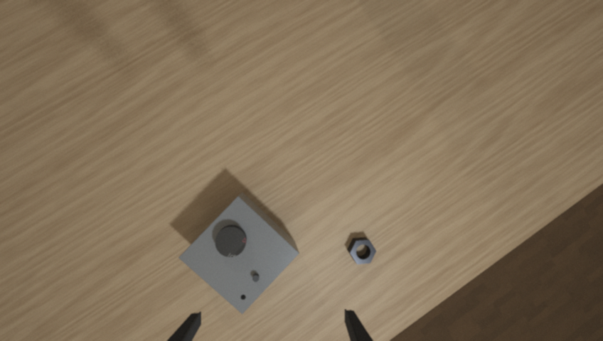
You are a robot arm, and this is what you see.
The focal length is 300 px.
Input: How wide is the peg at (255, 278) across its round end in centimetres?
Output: 0.8
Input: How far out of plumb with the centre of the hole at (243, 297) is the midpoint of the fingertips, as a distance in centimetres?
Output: 9.0
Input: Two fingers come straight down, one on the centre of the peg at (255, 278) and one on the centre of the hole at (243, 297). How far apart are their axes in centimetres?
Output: 2.8
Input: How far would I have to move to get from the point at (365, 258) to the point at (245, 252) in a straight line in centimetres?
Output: 16.5
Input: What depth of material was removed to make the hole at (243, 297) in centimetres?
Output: 1.1
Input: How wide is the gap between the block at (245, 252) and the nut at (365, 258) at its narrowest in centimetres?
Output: 7.5
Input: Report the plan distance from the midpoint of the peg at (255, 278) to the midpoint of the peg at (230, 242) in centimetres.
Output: 5.2
